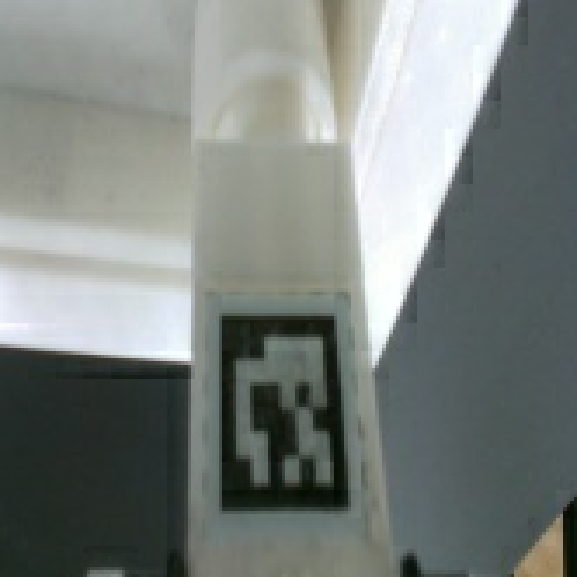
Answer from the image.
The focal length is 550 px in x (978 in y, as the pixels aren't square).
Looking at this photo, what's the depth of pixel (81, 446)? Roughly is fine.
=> around 23 cm
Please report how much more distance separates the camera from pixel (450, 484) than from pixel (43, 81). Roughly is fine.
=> around 13 cm
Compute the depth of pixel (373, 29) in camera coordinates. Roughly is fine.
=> around 12 cm
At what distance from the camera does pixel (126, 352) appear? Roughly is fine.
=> around 15 cm
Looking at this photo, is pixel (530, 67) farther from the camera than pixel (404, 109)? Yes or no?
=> yes
